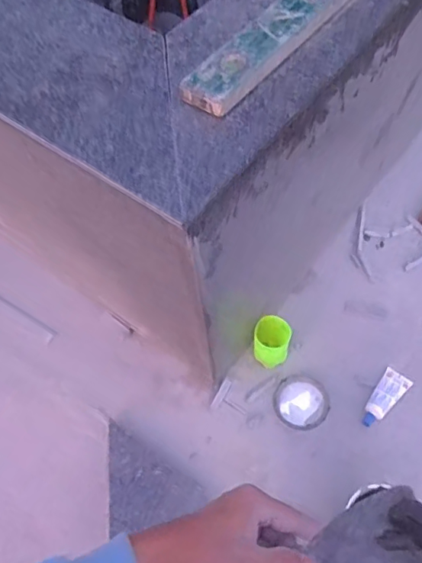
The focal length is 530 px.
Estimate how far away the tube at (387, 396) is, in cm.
84.5
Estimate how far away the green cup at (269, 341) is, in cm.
83.9
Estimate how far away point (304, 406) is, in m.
0.858
